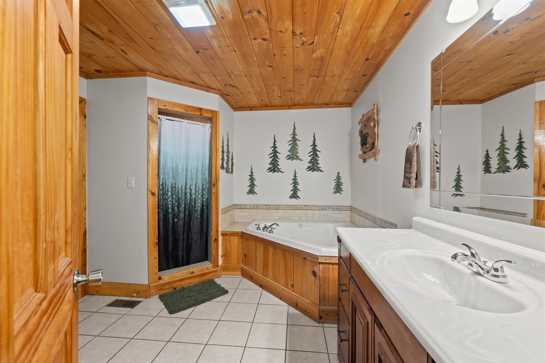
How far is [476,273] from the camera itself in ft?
2.79

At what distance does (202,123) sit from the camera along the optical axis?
292cm

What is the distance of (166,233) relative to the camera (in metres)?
2.69

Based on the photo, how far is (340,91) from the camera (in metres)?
2.98

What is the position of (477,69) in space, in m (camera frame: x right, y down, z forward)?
(0.96, -0.53, 1.11)

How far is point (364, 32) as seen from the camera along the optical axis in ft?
5.76

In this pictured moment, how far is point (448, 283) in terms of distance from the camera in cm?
94

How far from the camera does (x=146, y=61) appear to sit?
88.3 inches

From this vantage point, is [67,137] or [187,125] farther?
[187,125]

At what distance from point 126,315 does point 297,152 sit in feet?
9.15

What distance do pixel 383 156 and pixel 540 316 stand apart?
1.76m

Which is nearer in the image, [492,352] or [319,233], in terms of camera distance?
[492,352]

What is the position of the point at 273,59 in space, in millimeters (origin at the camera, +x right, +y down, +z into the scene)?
(6, -1135, 2189)

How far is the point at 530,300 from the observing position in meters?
0.66

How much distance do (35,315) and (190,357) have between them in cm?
161

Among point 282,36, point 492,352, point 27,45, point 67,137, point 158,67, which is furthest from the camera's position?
point 158,67

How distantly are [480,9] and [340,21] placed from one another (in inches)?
31.8

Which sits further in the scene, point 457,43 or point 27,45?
point 457,43

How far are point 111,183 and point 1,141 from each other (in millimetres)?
2577

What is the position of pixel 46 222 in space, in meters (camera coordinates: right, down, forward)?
(-0.46, 0.08, 0.47)

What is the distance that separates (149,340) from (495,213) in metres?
2.36

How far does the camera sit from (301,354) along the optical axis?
1694mm

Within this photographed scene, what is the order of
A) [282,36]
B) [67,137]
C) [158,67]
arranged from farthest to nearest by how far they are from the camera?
1. [158,67]
2. [282,36]
3. [67,137]
